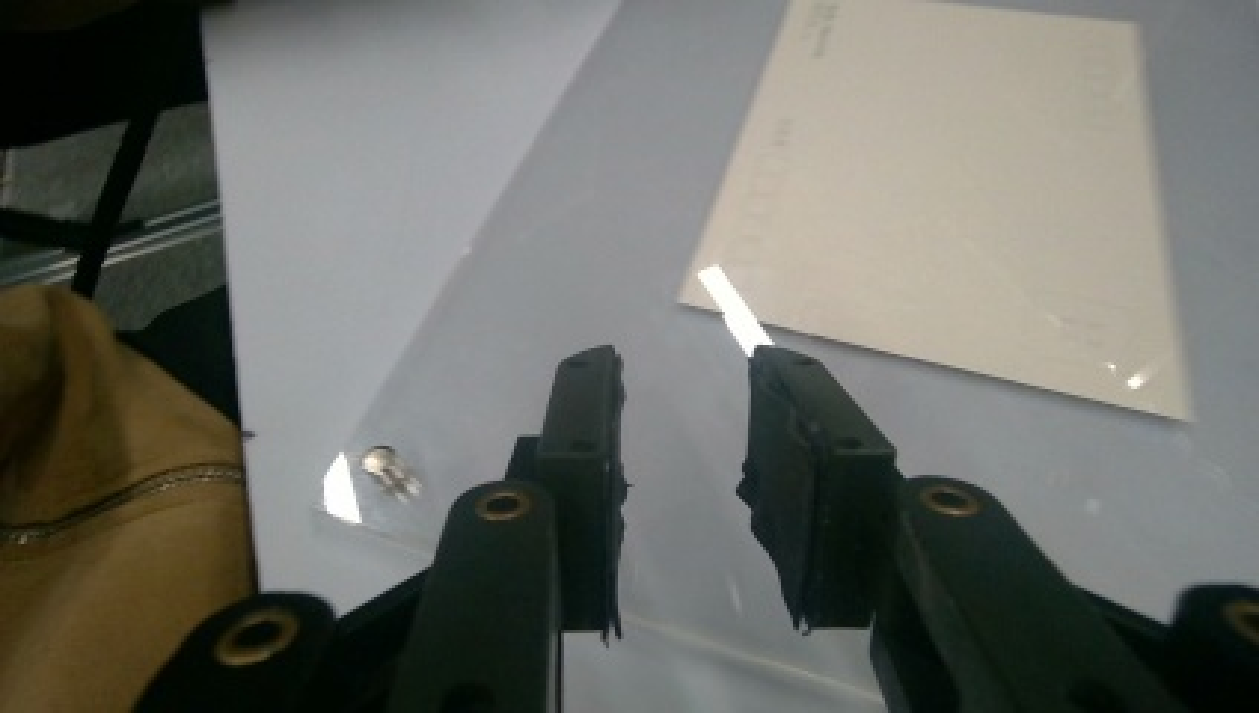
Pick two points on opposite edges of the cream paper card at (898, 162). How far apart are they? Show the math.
Real span ≈ 13.6 cm
Edge pixels: (742, 127), (1162, 223)
Apparent span = √((1162 - 742)² + (223 - 127)²) = 431 px
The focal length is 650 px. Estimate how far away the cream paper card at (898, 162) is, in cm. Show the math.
Depth = focal length · real span / apparent span = 650 · 13.6 / 431 = 20.5 cm
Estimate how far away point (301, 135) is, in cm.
24.7
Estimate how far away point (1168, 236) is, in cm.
19.7
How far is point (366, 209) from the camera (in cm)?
22.4
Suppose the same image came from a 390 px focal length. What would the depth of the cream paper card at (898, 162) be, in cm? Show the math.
Depth = focal length · real span / apparent span = 390 · 13.6 / 431 = 12.3 cm
